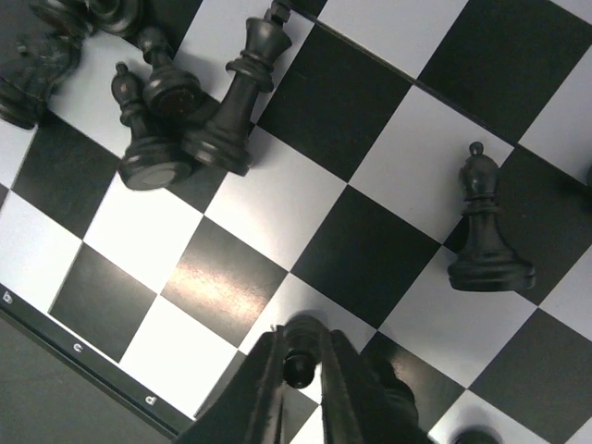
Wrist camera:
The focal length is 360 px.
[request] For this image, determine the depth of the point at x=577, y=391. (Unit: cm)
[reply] 10.2 cm
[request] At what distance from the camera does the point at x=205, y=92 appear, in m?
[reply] 0.106 m
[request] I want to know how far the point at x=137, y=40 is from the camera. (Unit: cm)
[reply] 10.7 cm
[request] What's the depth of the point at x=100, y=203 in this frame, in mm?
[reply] 117 mm
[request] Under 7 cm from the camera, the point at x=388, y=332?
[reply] No
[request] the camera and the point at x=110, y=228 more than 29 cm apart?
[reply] No
